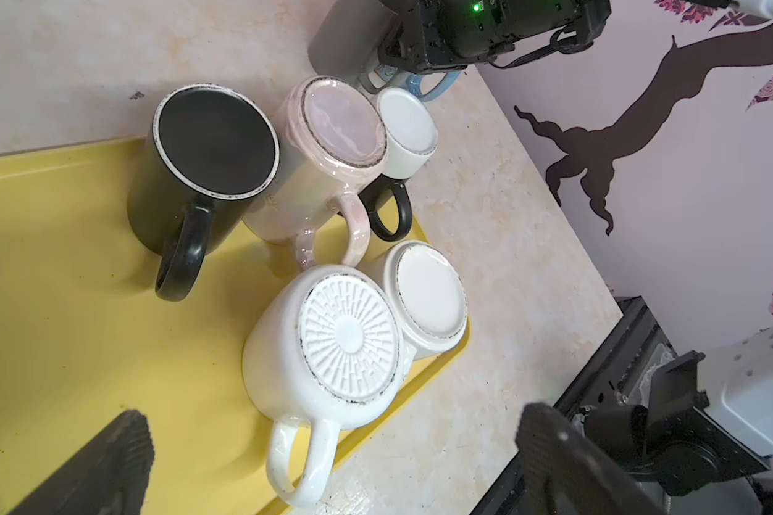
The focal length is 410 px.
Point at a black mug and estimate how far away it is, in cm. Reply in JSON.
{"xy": [208, 161], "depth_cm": 24.9}
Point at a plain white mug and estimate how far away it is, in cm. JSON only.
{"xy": [323, 344], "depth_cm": 24.5}
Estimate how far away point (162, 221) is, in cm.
26.9
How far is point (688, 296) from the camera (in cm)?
62.0
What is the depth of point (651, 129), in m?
0.61
